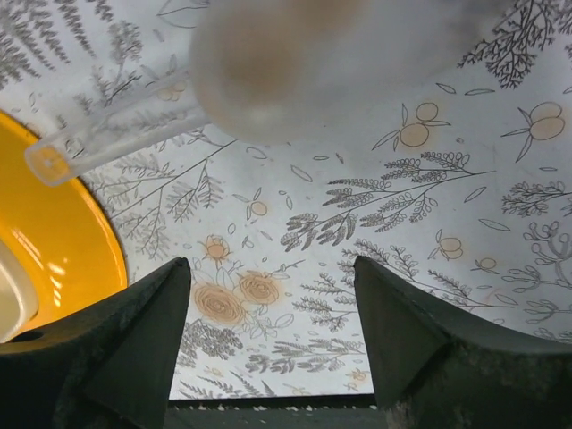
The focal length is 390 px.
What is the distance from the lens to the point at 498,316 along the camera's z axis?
0.207 metres

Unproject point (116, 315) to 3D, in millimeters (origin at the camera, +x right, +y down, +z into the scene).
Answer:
(-39, 23, 87)

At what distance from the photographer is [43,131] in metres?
0.230

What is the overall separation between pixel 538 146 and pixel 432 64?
53 millimetres

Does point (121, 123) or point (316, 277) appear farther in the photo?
point (316, 277)

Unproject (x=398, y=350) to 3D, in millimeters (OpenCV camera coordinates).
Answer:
(28, 34, 97)

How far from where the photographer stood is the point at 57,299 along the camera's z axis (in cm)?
26.3

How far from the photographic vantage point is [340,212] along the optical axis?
0.653ft

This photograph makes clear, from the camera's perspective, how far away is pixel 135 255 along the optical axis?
0.891ft

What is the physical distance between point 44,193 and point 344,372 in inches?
9.15

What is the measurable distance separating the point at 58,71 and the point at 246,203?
12.2 cm

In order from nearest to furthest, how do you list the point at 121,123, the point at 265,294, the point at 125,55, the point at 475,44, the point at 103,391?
the point at 103,391, the point at 475,44, the point at 125,55, the point at 121,123, the point at 265,294

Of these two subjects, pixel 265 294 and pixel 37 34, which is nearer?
pixel 37 34

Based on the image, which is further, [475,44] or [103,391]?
[475,44]

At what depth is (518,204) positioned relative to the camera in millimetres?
169

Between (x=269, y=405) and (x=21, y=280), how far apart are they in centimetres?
22.2

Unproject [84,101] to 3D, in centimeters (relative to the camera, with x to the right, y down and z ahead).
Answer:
(-11.0, -6.2, 20.7)

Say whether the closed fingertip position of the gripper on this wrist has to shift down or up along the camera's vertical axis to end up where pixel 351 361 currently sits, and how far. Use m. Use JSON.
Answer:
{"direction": "down", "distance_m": 0.081}

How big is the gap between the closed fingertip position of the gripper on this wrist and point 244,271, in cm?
10.1

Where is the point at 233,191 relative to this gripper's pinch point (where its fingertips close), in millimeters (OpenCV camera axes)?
(-23, -32, 63)

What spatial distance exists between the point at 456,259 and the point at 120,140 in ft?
0.626

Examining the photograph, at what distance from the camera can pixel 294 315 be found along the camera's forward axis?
25.7 cm

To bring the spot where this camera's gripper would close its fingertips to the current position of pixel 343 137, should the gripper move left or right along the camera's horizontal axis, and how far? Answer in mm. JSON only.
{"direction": "right", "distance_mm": 31}

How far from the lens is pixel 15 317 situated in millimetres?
279

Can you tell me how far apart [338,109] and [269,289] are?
127 mm

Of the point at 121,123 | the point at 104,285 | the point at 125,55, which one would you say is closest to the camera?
the point at 125,55

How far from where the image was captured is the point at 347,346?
10.16 inches
